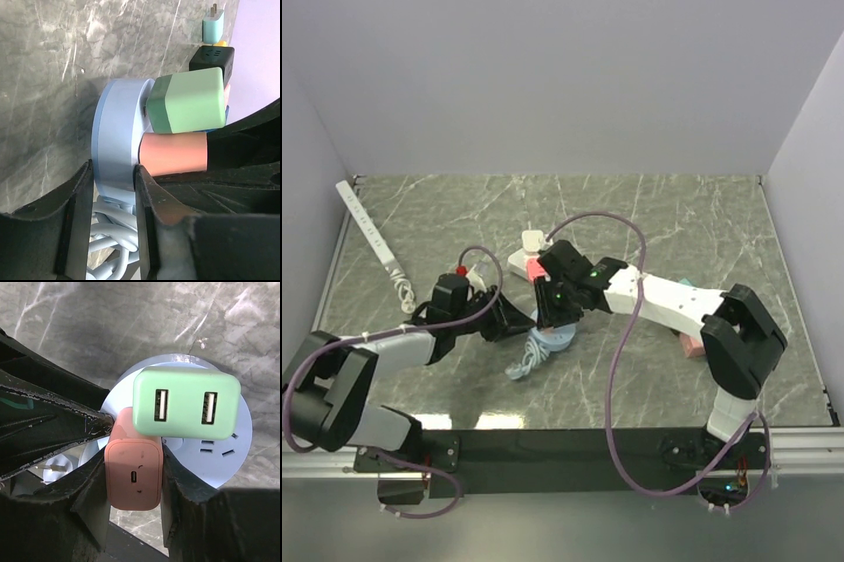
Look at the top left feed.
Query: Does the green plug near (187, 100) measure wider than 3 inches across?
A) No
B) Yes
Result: A)
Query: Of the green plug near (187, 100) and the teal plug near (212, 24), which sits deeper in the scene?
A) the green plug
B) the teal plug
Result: B)
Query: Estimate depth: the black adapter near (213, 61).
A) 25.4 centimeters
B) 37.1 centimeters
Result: B)
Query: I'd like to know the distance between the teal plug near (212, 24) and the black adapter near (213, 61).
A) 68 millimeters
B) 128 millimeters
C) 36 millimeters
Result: A)
